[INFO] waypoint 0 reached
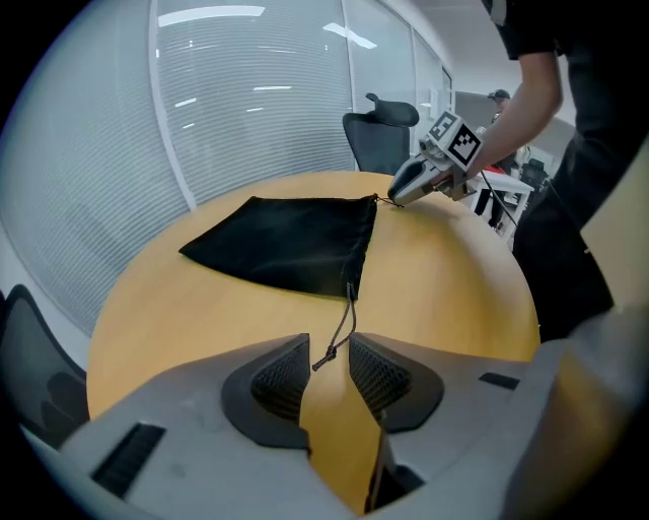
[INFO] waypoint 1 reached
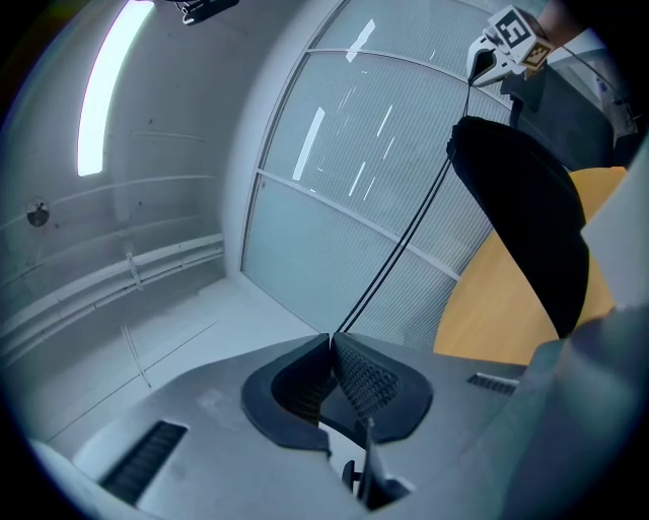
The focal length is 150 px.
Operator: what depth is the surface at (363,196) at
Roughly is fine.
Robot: Close to 87 centimetres.
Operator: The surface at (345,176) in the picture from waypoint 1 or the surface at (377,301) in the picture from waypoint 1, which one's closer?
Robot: Pretty sure it's the surface at (345,176) in the picture from waypoint 1.
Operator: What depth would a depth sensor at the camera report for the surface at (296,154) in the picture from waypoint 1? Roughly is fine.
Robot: The depth is 95 centimetres.
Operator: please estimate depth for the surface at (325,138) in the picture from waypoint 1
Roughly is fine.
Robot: Approximately 84 centimetres.
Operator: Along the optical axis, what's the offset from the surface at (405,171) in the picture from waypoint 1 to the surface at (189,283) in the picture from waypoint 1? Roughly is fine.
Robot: The surface at (189,283) in the picture from waypoint 1 sits 73 centimetres further back.
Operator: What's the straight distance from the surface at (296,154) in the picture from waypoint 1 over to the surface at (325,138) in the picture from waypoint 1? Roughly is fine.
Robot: Around 24 centimetres, point to point.
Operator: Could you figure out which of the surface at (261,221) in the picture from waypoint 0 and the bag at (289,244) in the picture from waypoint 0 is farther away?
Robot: It's the surface at (261,221) in the picture from waypoint 0.
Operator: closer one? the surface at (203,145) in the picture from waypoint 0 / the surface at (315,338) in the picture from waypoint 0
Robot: The surface at (315,338) in the picture from waypoint 0, I think.
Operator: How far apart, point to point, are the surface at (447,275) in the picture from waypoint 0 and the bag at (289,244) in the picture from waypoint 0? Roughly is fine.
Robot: 22 centimetres
